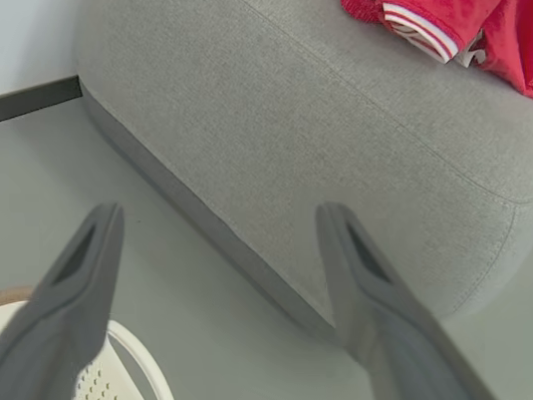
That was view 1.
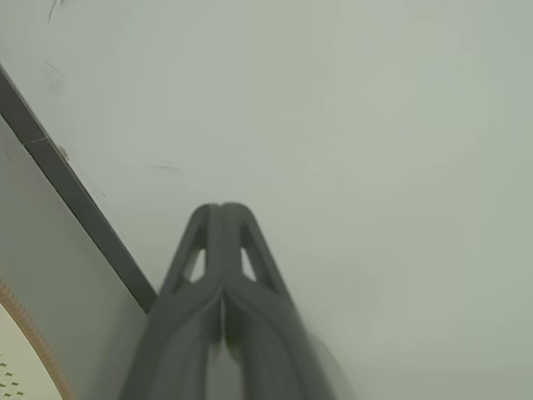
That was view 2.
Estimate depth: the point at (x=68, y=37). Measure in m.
0.550 metres.
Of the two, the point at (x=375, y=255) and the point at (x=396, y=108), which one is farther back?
The point at (x=375, y=255).
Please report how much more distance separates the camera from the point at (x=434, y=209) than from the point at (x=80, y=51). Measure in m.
0.118 metres.
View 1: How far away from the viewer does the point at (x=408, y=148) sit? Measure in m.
0.428 metres.
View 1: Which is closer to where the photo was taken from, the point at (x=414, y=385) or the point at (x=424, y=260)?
The point at (x=414, y=385).
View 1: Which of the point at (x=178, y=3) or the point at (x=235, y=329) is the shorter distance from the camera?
The point at (x=178, y=3).
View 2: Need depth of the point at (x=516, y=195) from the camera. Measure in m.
0.646 metres.
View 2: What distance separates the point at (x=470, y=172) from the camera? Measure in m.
0.631 metres.
